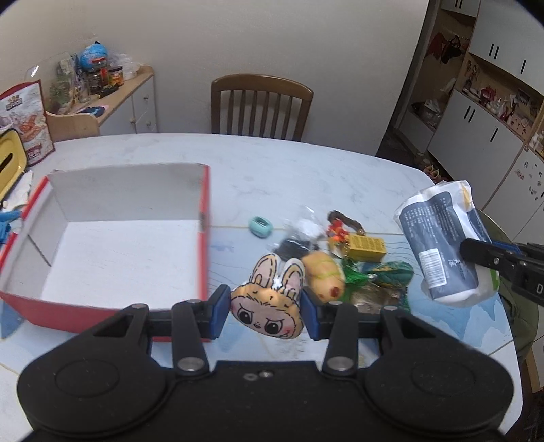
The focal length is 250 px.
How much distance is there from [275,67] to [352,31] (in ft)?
1.386

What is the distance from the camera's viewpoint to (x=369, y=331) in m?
0.094

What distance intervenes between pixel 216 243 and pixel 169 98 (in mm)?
1039

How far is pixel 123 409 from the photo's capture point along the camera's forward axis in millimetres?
38

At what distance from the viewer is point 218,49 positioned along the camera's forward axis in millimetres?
912

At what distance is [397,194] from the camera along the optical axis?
55.3 cm

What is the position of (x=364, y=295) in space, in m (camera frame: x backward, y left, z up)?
(-0.312, -0.130, -0.084)

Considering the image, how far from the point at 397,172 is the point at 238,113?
0.788m

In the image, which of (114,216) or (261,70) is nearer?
(114,216)

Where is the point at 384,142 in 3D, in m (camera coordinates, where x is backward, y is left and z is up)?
(-2.480, -1.302, 1.000)

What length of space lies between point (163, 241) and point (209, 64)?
99.0 cm

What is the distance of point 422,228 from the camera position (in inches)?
7.71

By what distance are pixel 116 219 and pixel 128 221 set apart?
0.022m

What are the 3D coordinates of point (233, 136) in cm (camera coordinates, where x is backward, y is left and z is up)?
(-60.3, 8.5, 24.1)

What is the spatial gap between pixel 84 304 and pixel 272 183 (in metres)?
0.400

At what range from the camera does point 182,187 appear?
0.356 meters

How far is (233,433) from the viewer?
38mm

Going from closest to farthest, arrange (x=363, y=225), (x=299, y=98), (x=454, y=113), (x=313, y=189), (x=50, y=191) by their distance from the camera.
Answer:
1. (x=50, y=191)
2. (x=363, y=225)
3. (x=313, y=189)
4. (x=299, y=98)
5. (x=454, y=113)

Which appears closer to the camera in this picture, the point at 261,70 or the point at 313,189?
the point at 313,189

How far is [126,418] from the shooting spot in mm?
36

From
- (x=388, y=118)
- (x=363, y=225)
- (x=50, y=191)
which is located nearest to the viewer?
(x=50, y=191)

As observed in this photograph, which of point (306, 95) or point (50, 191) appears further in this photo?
point (306, 95)

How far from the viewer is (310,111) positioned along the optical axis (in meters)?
1.193
